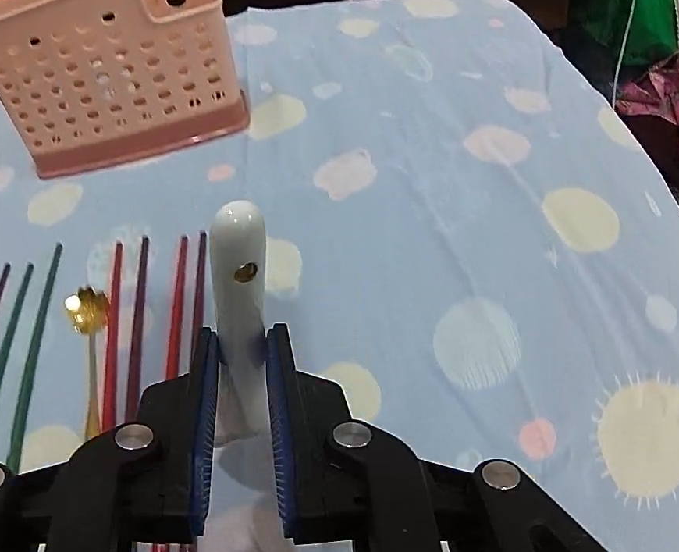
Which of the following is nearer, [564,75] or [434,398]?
[434,398]

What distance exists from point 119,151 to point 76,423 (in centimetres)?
21.6

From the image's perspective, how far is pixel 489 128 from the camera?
33.2 cm

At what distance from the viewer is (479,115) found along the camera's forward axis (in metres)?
0.342

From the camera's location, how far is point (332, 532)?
0.066 m

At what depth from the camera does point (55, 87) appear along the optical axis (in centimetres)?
28.6

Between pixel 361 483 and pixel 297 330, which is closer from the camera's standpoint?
pixel 361 483

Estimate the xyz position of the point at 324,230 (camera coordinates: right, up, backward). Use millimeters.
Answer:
(-9, 27, -286)

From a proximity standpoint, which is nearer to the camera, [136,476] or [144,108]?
[136,476]

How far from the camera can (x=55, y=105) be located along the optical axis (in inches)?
11.55

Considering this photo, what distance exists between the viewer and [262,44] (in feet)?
1.430

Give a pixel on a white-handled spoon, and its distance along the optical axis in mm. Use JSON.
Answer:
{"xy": [236, 291], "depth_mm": 102}

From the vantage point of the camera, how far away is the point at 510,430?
0.210 metres

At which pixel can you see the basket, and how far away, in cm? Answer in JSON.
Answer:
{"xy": [107, 65], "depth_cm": 28.1}

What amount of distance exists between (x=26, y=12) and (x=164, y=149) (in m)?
0.151

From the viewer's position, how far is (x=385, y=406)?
0.728ft

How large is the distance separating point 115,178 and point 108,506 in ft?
1.060

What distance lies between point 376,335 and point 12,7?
35.8 cm

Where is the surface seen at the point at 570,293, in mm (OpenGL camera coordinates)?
(129, -13, -247)
